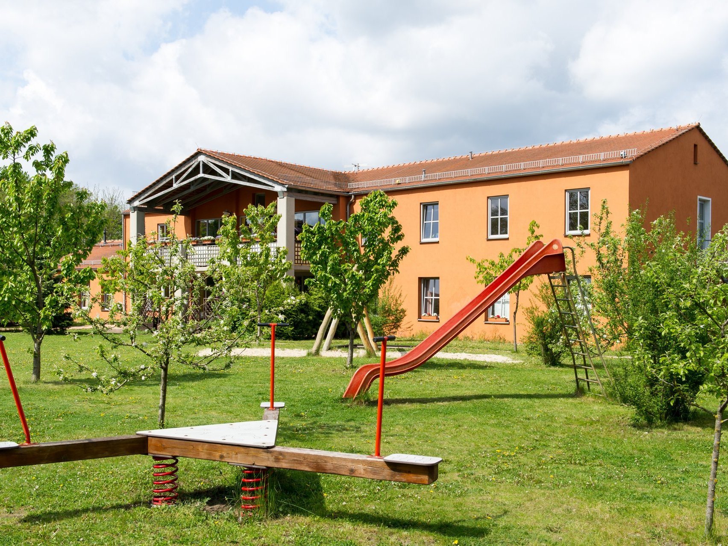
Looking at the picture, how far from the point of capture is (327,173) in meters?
32.0

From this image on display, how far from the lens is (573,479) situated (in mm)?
7023

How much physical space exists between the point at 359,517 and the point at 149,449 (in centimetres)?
205

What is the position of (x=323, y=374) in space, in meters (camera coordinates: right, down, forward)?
(-0.92, 2.30, 14.57)

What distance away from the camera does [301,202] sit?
28.1m

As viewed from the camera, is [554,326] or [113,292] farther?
[554,326]

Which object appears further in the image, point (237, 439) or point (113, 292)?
point (113, 292)

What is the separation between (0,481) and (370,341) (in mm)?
11564

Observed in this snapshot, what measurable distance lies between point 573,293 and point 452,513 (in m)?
9.51

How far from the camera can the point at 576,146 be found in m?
24.1

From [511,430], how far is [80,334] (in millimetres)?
6069

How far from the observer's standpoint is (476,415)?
1046 centimetres

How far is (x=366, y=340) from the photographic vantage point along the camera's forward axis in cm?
1752

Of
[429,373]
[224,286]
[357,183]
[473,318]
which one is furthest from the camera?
[357,183]

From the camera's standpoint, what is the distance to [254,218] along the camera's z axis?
21594mm

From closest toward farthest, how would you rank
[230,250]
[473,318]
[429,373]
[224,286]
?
[224,286]
[473,318]
[429,373]
[230,250]

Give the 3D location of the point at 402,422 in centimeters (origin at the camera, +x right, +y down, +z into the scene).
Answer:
(58, 227, 981)

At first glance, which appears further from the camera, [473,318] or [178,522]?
[473,318]

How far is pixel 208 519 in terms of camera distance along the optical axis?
570 cm

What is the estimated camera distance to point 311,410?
1065 cm

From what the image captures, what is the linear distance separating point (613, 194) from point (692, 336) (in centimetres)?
1570

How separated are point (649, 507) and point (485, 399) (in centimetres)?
584

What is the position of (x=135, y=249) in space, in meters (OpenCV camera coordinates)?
(-2.97, -0.30, 8.39)
